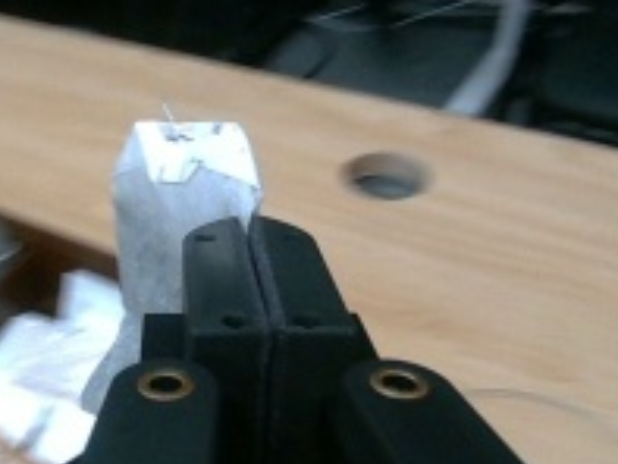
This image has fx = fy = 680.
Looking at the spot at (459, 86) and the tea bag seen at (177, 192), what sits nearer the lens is the tea bag seen at (177, 192).
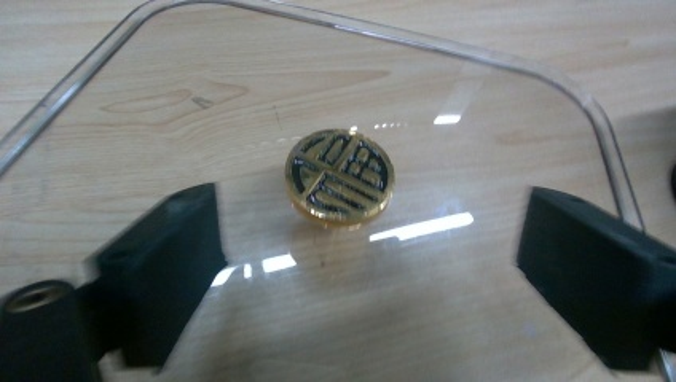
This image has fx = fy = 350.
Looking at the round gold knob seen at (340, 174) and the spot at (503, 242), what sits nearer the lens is the round gold knob seen at (340, 174).
